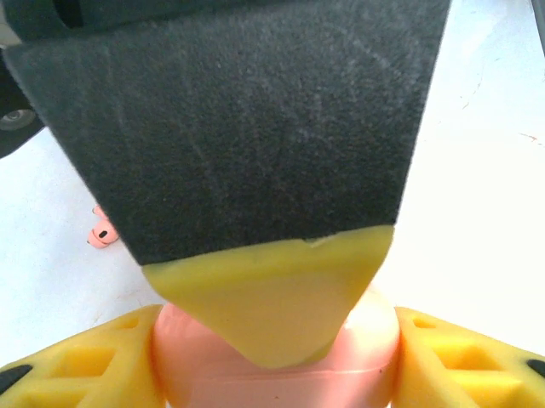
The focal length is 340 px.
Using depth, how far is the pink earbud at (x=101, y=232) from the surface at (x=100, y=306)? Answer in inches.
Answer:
Approx. 1.8 in
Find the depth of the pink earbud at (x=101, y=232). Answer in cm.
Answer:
Approx. 20.7 cm
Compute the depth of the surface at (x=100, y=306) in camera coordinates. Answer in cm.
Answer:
Approx. 19.9 cm
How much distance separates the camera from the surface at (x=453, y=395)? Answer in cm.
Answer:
Approx. 5.3 cm
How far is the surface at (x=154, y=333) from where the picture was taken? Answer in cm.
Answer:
Approx. 7.6 cm
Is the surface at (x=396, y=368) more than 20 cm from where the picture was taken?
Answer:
No
